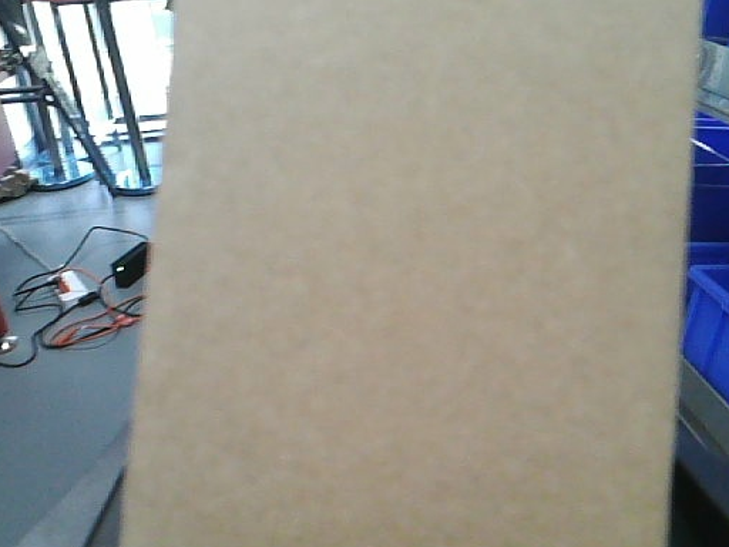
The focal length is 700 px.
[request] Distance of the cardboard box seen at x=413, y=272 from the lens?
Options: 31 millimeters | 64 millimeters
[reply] 64 millimeters
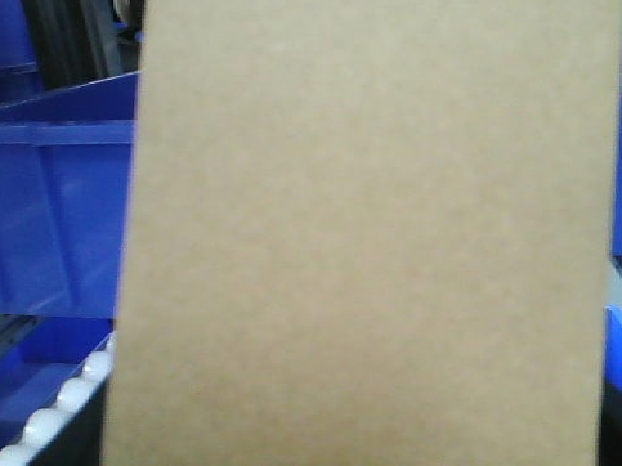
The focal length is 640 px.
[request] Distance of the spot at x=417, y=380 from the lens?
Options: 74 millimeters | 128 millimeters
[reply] 74 millimeters
